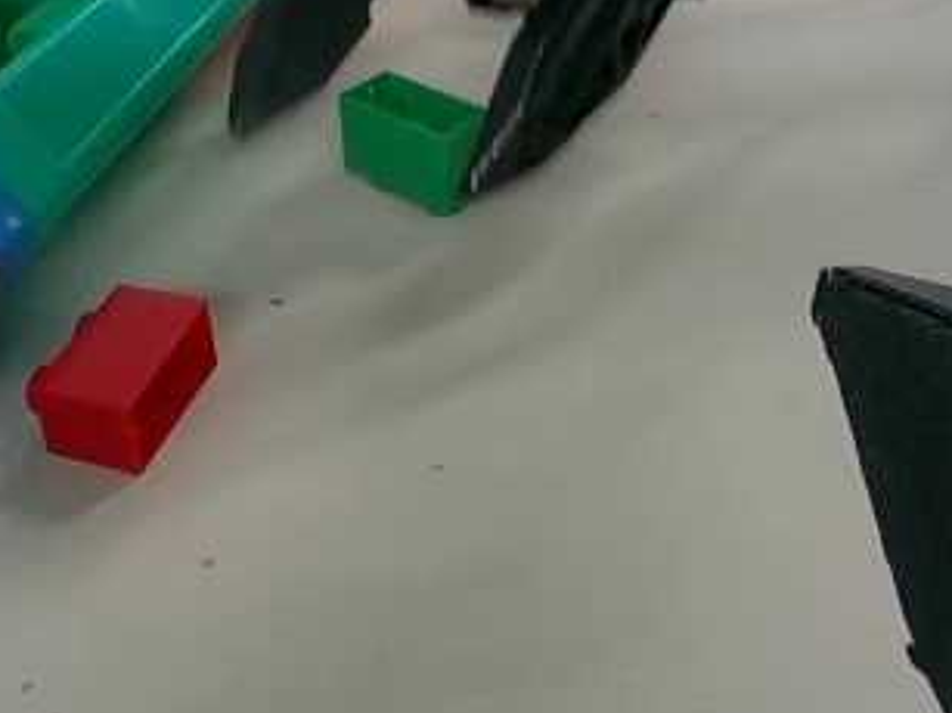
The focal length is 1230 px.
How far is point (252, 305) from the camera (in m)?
0.252
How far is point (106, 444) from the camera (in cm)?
21.4
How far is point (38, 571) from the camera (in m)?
0.199
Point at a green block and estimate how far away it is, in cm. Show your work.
Position in the image: (413, 137)
Opposite edges: (386, 189), (427, 85)
Apparent span = √((427 − 386)² + (189 − 85)²) = 112 px
Physical span ≈ 2.5 cm
Distance = focal length × physical span ÷ apparent span = 1230 × 2.5 ÷ 112 = 27.5 cm
